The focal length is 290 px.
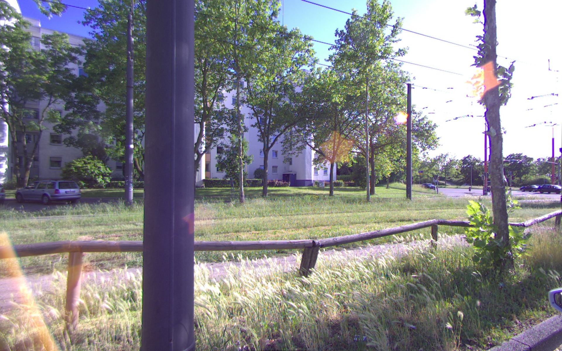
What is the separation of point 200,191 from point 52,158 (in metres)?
21.0

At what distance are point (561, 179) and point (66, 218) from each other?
32949 mm

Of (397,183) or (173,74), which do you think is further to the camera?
(397,183)

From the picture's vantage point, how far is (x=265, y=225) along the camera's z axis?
8.50 meters

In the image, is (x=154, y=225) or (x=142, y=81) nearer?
(x=142, y=81)

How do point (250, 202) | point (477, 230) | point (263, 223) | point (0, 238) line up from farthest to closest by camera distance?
point (250, 202)
point (263, 223)
point (0, 238)
point (477, 230)

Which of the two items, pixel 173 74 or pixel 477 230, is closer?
pixel 173 74

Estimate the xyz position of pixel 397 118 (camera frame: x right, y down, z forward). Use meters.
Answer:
(11.50, -5.77, 28.98)

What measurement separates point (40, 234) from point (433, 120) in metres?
34.3

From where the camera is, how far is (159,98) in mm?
1800

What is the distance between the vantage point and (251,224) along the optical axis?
8.52 meters

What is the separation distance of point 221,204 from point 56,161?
32394 millimetres

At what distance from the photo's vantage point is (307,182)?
171 feet

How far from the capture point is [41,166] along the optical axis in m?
34.1

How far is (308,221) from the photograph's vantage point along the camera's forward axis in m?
9.31

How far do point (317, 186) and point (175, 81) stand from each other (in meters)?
42.8

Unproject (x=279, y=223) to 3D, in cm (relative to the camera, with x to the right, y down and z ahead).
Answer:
(-11, 135, 883)

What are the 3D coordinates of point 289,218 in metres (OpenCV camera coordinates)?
(0.21, 1.26, 9.36)

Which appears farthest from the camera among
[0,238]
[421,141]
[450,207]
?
[421,141]

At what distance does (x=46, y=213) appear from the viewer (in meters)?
10.6

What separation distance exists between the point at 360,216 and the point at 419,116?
26.0 meters

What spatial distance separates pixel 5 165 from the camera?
29865 mm

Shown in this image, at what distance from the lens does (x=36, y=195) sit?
57.9 ft
